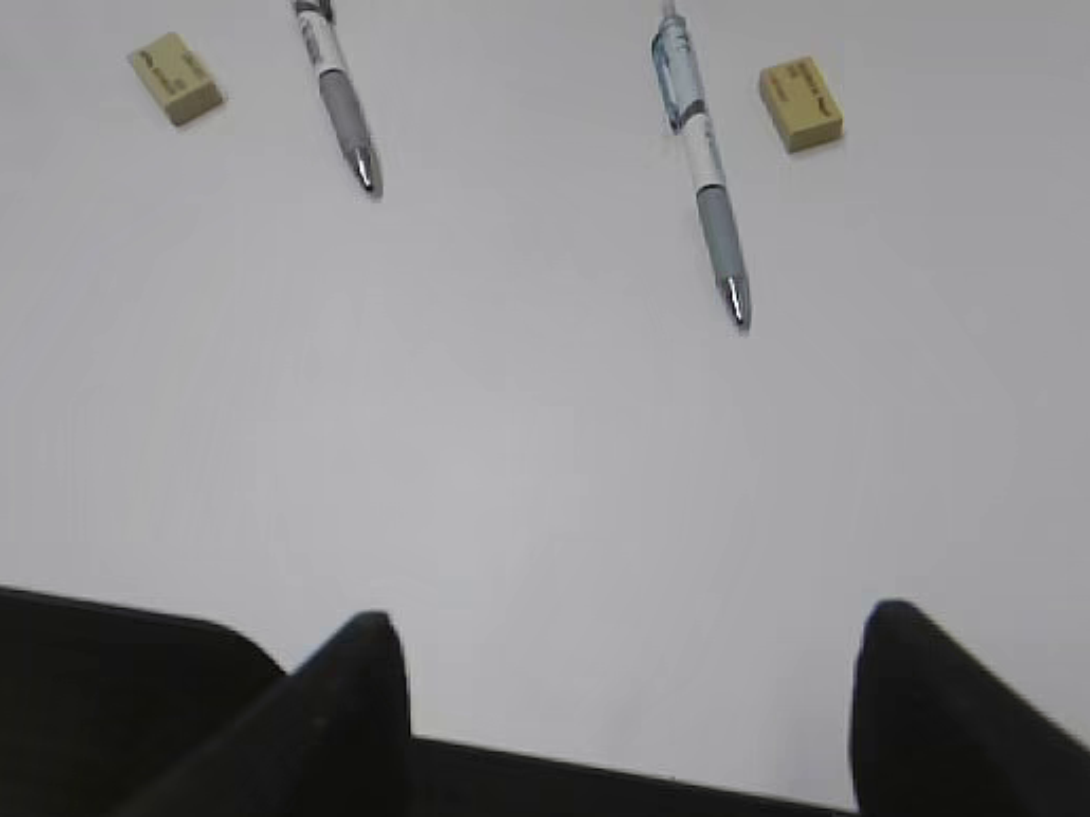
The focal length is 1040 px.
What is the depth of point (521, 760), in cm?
30.8
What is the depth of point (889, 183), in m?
0.38
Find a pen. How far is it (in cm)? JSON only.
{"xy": [671, 47], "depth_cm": 39.8}
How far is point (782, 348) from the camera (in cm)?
35.6
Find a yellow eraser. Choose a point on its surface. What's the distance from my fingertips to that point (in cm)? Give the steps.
Where the fingertips would meet: at (634, 686), depth ≈ 12.1 cm
Yellow eraser: at (794, 89), depth ≈ 38.5 cm
Ahead = object depth - fingertip depth = 38.5 - 12.1 = 26.4 cm
Right of the fingertips ≈ 5.7 cm
Down from the fingertips ≈ -16.6 cm
Distance = √(ahead² + right² + down²) = √(26.4² + 5.7² + (-16.6)²) = 31.7 cm
